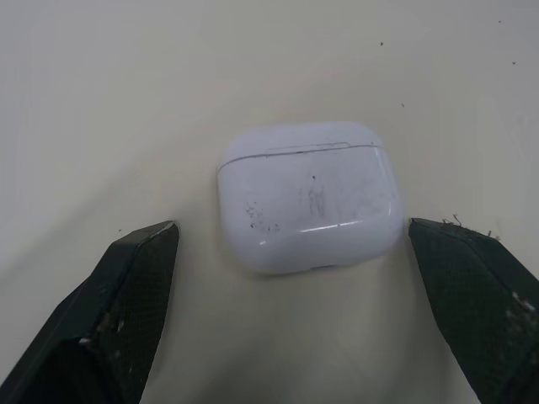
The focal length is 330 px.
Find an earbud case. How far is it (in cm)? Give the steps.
Pixel: (308, 196)
Opposite edges: (219, 208), (397, 185)
Span in pixels = √((397 − 219)² + (208 − 185)²) = 179 px
Real span ≈ 5.0 cm
Depth = focal length × real span ÷ span in pixels = 330 × 5.0 ÷ 179 = 9.2 cm
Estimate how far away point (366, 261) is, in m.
0.101
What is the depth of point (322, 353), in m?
0.091
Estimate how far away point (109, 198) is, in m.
0.108
